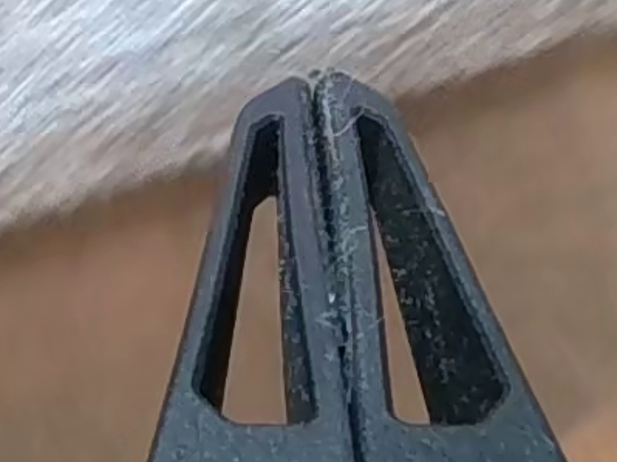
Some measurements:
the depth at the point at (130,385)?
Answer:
approx. 36.3 cm
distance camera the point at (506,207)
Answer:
approx. 34.4 cm
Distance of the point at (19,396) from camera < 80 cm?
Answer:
yes
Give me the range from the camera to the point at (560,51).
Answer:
approx. 32.9 cm
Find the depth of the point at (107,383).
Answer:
approx. 36.2 cm
